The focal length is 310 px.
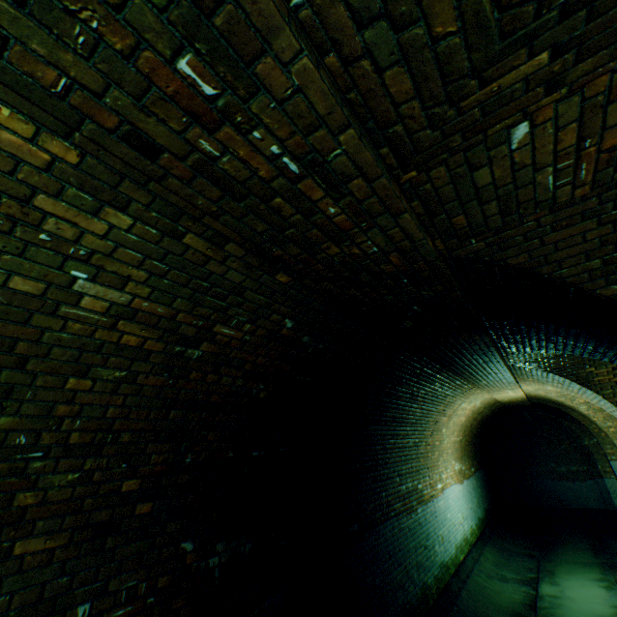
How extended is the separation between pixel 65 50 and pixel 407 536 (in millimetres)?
7974

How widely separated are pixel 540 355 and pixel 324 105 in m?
6.27

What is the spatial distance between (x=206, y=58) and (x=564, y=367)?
747cm

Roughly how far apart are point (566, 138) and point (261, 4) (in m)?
1.49

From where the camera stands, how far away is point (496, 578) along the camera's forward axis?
8.11m

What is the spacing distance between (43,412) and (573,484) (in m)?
18.9

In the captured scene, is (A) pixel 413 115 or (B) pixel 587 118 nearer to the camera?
(A) pixel 413 115

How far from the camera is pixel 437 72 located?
109 cm

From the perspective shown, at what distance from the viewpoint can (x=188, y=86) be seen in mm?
1029

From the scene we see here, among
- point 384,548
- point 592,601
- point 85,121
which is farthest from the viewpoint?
point 592,601

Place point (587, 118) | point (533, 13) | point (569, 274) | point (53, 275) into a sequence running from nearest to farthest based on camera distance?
point (533, 13)
point (587, 118)
point (53, 275)
point (569, 274)

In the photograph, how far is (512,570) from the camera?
872 cm

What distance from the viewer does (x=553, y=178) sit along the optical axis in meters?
1.70

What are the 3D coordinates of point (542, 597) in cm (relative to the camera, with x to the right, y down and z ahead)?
(566, 701, 751)

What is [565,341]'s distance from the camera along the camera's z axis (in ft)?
12.4

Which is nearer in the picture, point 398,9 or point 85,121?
point 398,9

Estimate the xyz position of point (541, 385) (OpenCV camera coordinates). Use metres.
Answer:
(6.08, 2.01, 8.10)

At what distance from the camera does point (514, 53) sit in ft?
3.37

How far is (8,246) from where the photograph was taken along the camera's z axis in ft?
4.74

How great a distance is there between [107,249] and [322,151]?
4.05 ft

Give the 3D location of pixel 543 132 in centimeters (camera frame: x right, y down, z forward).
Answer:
(109, -82, 144)

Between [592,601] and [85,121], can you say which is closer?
[85,121]

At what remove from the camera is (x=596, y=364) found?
5736 millimetres
